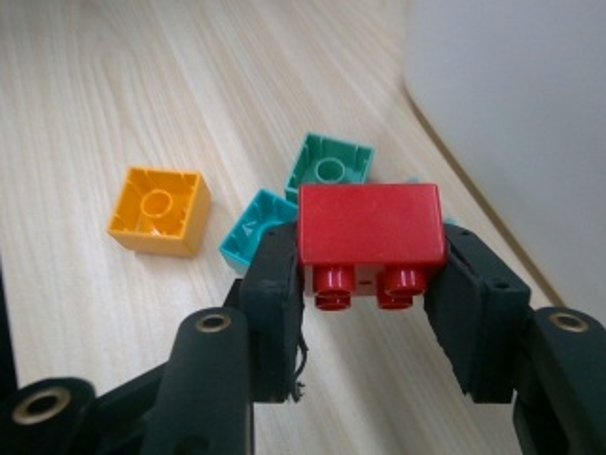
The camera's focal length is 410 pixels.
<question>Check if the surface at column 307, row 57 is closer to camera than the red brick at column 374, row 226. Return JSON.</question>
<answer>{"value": false}</answer>
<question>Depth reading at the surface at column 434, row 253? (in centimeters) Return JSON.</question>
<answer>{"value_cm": 8.6}</answer>
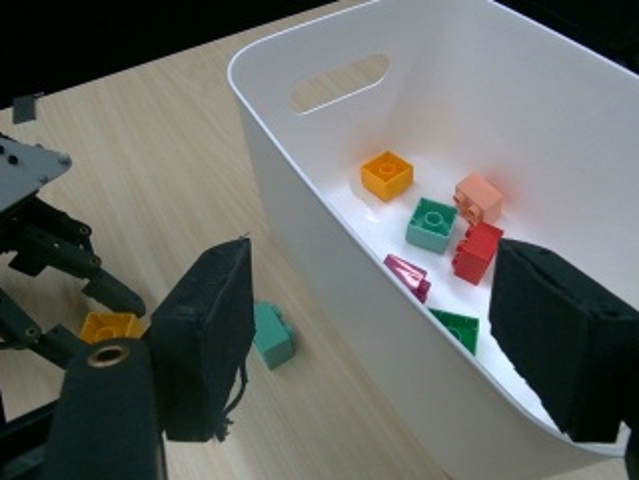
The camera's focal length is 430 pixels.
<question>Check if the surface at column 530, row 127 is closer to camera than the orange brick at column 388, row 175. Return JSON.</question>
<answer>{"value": true}</answer>
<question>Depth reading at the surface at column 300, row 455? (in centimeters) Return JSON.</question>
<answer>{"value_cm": 25.6}</answer>
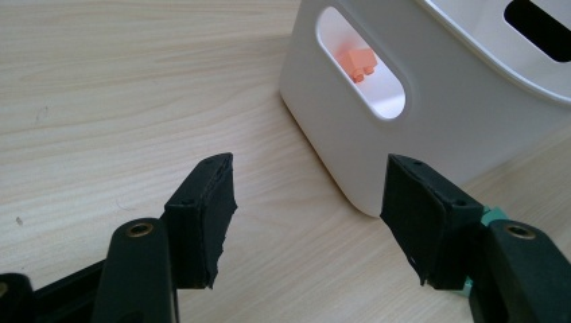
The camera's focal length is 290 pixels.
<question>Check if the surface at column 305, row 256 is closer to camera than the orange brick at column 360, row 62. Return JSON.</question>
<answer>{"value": true}</answer>
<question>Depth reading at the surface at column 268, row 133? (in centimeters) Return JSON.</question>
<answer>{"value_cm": 25.4}</answer>
